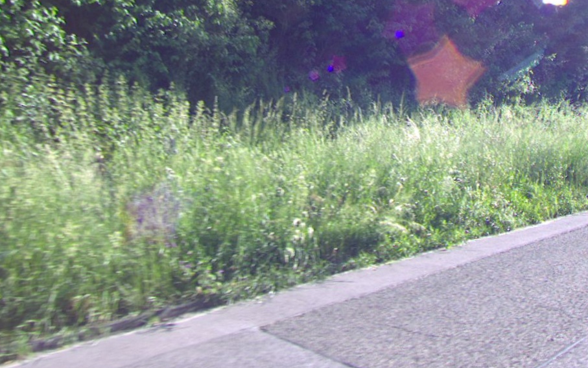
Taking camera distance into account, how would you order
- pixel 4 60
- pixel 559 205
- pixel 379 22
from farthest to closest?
pixel 379 22 → pixel 559 205 → pixel 4 60

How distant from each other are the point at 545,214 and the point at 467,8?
32.5 ft

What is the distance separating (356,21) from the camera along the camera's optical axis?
46.7 feet

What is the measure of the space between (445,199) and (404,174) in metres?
0.55

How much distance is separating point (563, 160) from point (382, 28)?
4454 millimetres

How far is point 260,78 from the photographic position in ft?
37.0

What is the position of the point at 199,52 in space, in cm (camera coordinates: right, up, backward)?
(-154, 205, -1023)

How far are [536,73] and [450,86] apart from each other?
5.16 meters

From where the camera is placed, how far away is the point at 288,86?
456 inches

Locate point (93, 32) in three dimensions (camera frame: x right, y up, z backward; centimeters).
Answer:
(-277, 200, -857)

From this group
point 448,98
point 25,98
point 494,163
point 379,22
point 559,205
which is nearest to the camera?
point 25,98

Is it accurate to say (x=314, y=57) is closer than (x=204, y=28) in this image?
No

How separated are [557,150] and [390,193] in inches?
168

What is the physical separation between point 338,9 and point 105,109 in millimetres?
6858

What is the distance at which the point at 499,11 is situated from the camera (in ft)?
59.4

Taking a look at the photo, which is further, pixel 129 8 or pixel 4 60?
pixel 129 8

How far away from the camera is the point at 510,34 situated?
17104 millimetres

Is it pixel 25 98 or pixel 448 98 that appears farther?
pixel 448 98

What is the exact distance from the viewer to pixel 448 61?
14.3 meters

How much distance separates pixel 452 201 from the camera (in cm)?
788

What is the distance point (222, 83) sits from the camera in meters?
10.2

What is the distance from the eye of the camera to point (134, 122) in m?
7.41

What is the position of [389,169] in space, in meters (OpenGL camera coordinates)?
(1.09, 0.17, -7.60)
